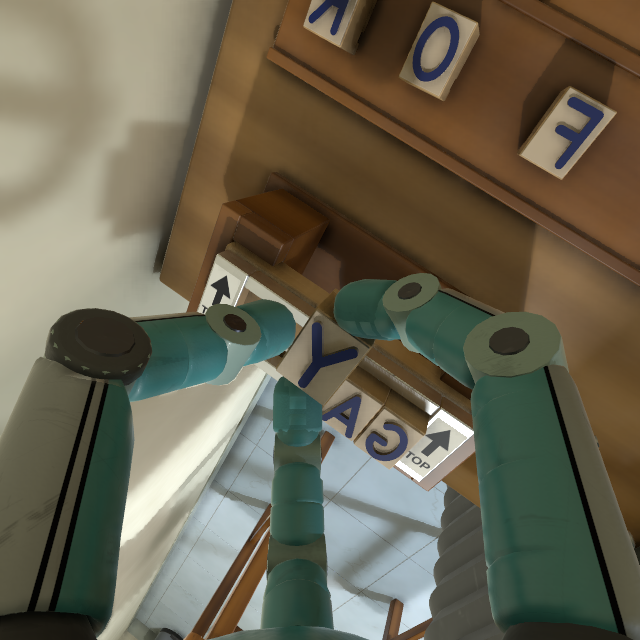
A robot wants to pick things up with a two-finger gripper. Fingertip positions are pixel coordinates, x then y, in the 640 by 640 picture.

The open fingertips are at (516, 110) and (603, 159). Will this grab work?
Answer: Yes

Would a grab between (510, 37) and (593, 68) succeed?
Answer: No

